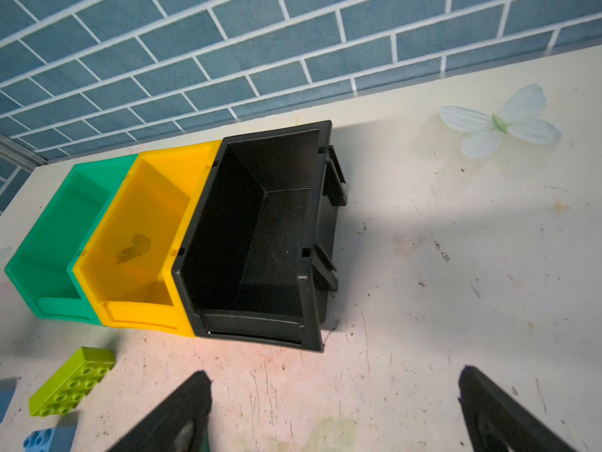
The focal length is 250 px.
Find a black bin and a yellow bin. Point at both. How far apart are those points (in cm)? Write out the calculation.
Black bin: pixel (253, 270), depth ~ 27.9 cm
Yellow bin: pixel (122, 267), depth ~ 27.7 cm
Offset in the image plane ~ 14.3 cm
Depth offset = 27.9 - 27.7 = 0.2 cm
Distance = sqrt(offset in the image plane**2 + depth offset**2) = sqrt(14.3**2 + 0.2**2) = 14.3 cm
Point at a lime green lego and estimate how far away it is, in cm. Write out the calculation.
Pixel: (57, 397)
Edge pixels: (58, 370), (84, 396)
Span in the image = sqrt((84 - 58)**2 + (396 - 370)**2) = 37 px
Physical span ~ 3.7 cm
Depth = focal length * physical span / span in the image = 250 * 3.7 / 37 = 25.0 cm
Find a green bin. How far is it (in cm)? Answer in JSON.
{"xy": [67, 222], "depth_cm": 32.8}
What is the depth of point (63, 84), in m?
0.433
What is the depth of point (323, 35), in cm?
33.3
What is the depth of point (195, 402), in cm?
8.2
